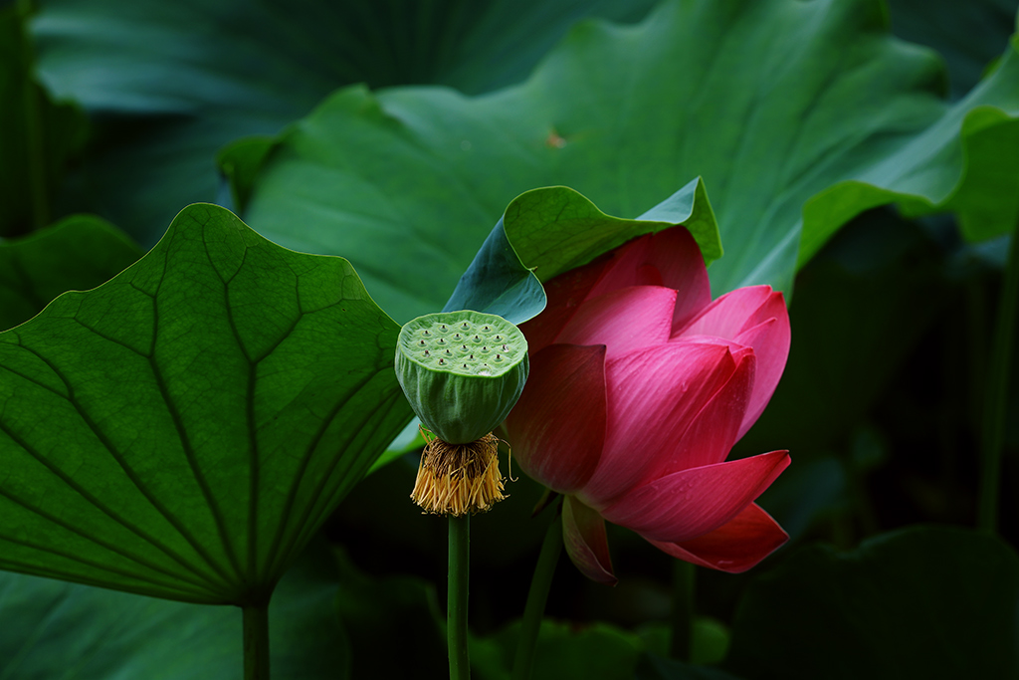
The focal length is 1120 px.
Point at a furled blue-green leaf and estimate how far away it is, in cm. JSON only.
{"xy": [564, 245], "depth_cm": 73.0}
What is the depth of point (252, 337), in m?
0.675
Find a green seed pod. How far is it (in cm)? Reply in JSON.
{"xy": [462, 371], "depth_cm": 54.3}
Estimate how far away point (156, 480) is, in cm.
71.2
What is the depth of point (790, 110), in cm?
107.7
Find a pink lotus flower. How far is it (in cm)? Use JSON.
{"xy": [652, 407], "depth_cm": 65.0}
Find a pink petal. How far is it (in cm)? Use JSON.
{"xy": [695, 498], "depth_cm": 64.5}
